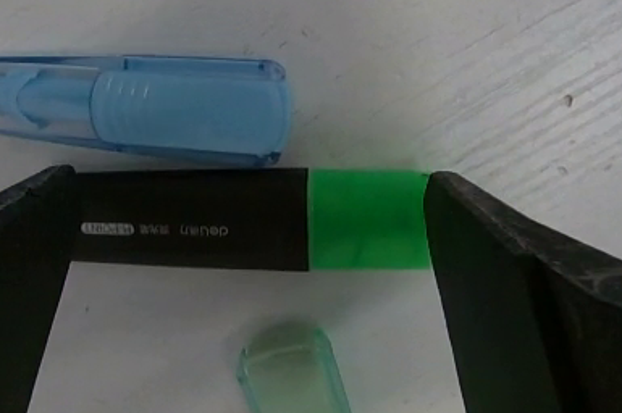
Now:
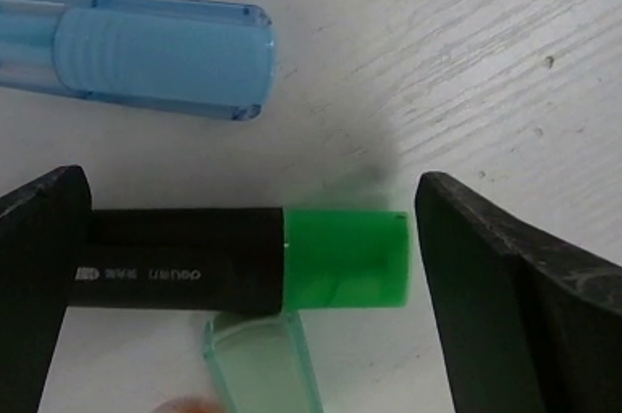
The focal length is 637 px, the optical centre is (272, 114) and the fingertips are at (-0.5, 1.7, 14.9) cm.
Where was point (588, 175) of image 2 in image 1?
[620, 212]
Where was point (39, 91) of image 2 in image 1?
[80, 145]
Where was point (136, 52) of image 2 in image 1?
[162, 108]
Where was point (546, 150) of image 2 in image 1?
[572, 189]
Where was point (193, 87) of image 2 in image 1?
[214, 138]
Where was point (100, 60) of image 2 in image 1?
[131, 116]
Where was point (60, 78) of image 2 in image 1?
[97, 133]
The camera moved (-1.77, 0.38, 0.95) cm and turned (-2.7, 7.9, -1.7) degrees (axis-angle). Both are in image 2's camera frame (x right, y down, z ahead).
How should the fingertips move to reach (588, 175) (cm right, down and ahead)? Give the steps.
Match in image 1: (620, 212)
Lens distortion: small
With the camera's turn undone = (620, 212) rotated by (2.7, -7.9, 1.7) degrees = (509, 185)
Shift in x = 509 - 588 = -79 px
Pixels from centre = 509 - 272 = 237 px
Depth = (focal length × move right - pixels from centre × move ahead) / shift = (637 × (-1.77) - 237 × 0.95) / (-79) = (-1127.49 - 225.15) / (-79) = -1352.64 / (-79) = 17.1 cm
Right of the camera = (x - centre x) × depth / focal length = (588 - 272) × 17.1 / 637 = 8.5 cm
Down from the camera = (y - centre y) × depth / focal length = (175 - 114) × 17.1 / 637 = 1.6 cm
From the fingertips = (right, down, depth) - fingertips = (8.5, 1.6, 17.1) - (-0.5, 1.7, 14.9) = (9.0, -0.1, 2.2) cm
Between the fingers? no
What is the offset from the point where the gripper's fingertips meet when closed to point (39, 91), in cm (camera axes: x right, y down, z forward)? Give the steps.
Match in image 1: (80, 145)
Lens distortion: small
With the camera's turn undone = (80, 145) rotated by (2.7, -7.9, 1.7) degrees = (-21, 108)
Shift in x = -21 - 39 = -60 px
Pixels from centre = -21 - 272 = -293 px
Depth = (focal length × move right - pixels from centre × move ahead) / shift = (637 × (-1.77) - (-293) × 0.95) / (-60) = (-1127.49 - (-278.35)) / (-60) = -849.14 / (-60) = 14.2 cm
Right of the camera = (x - centre x) × depth / focal length = (39 - 272) × 14.2 / 637 = -5.2 cm
Down from the camera = (y - centre y) × depth / focal length = (91 - 114) × 14.2 / 637 = -0.5 cm
From the fingertips = (right, down, depth) - fingertips = (-5.2, -0.5, 14.2) - (-0.5, 1.7, 14.9) = (-4.7, -2.2, -0.7) cm
Between the fingers? no
